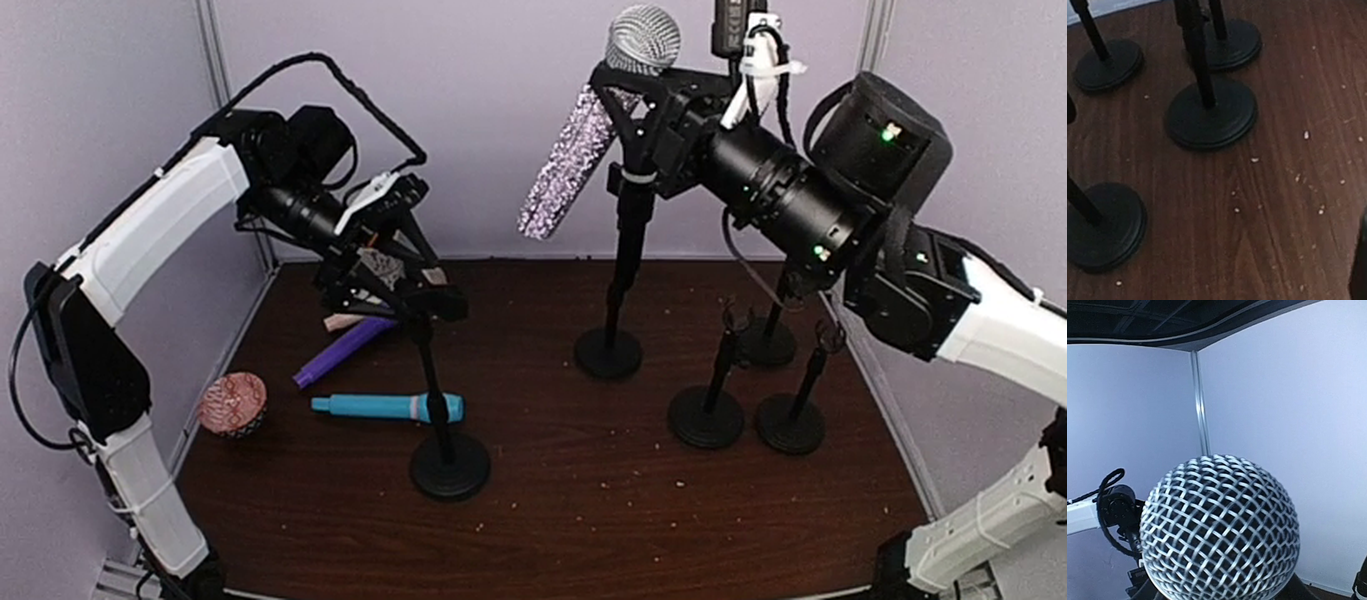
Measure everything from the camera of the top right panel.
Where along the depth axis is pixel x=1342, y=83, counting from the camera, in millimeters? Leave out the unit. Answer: 532
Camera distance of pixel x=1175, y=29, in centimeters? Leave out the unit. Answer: 67
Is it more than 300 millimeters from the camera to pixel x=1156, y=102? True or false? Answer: true
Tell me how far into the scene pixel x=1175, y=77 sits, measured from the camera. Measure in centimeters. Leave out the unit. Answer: 60
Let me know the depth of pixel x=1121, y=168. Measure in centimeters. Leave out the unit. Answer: 52
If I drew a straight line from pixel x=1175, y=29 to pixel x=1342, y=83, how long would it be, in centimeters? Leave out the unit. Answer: 29
